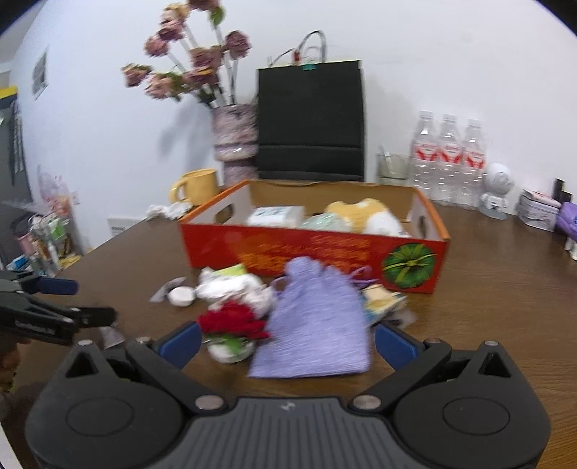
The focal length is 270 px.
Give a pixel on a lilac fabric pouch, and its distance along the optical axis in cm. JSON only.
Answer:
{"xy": [317, 321], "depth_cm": 21.7}

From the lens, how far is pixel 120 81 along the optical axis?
77.0 cm

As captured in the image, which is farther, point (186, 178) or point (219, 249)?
point (186, 178)

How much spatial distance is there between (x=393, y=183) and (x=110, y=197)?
4.114 feet

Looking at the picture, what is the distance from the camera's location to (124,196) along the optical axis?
3.462 ft

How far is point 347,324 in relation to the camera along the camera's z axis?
0.21m

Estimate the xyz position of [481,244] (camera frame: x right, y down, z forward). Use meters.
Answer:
(0.350, -0.028, 0.395)

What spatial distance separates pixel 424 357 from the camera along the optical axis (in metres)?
0.07

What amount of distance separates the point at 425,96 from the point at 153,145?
3.053ft

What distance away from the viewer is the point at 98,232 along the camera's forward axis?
1280 mm

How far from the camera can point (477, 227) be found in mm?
462

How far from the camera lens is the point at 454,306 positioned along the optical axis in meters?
0.27

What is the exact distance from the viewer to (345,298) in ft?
0.77

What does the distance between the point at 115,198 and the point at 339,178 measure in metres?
1.09

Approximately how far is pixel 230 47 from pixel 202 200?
38.6 cm

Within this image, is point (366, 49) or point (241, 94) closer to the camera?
point (366, 49)

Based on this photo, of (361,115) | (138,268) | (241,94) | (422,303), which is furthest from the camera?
(241,94)

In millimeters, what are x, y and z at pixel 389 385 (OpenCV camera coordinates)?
(27, 34, 62)
